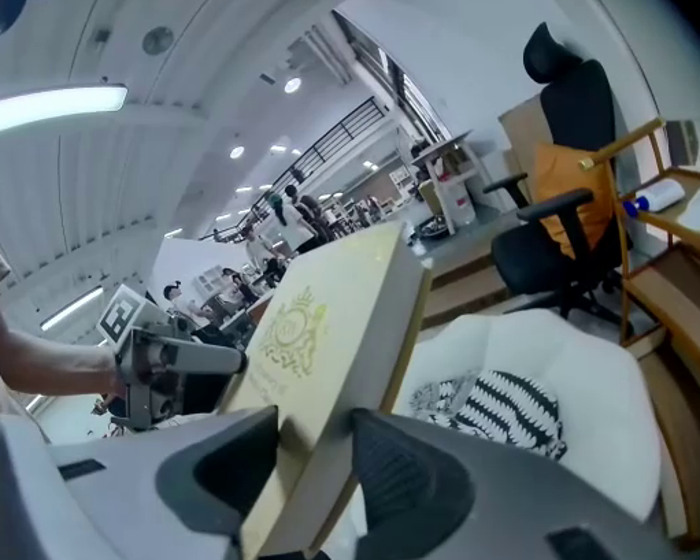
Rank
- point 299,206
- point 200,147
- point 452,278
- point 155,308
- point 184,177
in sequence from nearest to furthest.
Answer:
point 155,308 → point 452,278 → point 200,147 → point 184,177 → point 299,206

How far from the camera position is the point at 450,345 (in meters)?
0.708

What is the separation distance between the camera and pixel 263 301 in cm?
213.7

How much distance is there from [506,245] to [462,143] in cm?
116.9

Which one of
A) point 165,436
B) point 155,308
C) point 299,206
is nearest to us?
point 165,436

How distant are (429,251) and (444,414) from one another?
5.352 ft

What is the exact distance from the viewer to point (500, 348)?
552 mm

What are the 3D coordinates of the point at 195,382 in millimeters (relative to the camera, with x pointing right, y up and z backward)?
(-180, -118, -183)

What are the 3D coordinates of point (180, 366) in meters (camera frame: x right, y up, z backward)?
(-0.160, -0.079, -0.146)

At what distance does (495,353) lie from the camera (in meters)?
0.563

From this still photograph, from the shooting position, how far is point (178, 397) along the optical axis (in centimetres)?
17.1

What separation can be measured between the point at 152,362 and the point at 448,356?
80.8cm

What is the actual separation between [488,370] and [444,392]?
6.67 inches

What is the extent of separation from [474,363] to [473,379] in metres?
0.056

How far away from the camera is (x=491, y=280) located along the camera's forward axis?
1.338m

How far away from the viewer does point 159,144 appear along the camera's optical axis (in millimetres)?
1531

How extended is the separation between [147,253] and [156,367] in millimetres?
4365

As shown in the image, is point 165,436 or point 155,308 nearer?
point 165,436

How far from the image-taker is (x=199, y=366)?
0.494 ft

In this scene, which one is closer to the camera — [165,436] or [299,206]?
[165,436]

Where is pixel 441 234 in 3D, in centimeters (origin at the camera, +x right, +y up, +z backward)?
(89.6, 44.9, -198.4)

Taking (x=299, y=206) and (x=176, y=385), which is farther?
(x=299, y=206)

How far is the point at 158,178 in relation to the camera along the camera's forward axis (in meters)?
1.907
